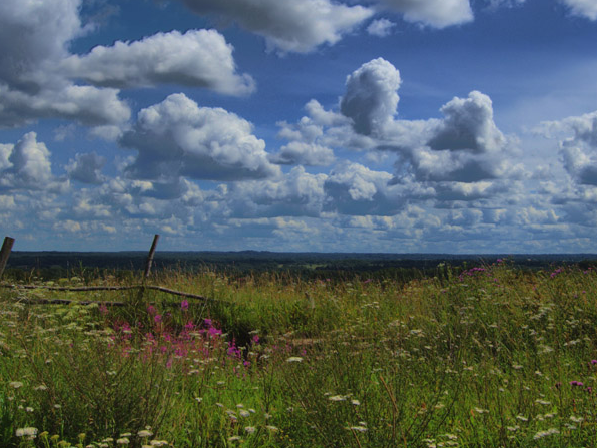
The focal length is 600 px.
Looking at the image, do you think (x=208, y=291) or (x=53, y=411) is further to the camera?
(x=208, y=291)

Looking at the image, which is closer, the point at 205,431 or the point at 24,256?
the point at 205,431

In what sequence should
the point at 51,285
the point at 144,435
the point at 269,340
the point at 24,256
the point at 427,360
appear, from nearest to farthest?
the point at 144,435 → the point at 427,360 → the point at 269,340 → the point at 51,285 → the point at 24,256

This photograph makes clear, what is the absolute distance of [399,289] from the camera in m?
13.4

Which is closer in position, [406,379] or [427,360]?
[406,379]

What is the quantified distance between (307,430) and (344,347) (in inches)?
55.3

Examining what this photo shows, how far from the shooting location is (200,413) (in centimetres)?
498

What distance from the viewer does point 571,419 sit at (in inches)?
174

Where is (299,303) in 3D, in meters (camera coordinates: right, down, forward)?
(0.02, 1.64, 12.54)

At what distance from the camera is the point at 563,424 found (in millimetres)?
4891

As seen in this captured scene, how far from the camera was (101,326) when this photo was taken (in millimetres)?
10879

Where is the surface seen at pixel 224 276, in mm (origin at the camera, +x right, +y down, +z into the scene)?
(-1842, 1308, 15299)

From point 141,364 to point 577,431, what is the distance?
3547 mm

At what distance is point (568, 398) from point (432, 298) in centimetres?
540

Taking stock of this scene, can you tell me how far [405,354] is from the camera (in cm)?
683

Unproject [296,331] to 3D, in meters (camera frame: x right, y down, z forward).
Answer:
(-0.01, 1.94, 11.02)

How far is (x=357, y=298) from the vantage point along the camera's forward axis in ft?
42.1

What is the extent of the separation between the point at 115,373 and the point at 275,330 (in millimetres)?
6411

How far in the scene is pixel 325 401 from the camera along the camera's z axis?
4640 millimetres

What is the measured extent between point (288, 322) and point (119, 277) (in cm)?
488

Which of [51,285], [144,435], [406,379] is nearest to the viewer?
[144,435]

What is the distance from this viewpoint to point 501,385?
6.46 metres

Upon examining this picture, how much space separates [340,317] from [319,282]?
3319 millimetres
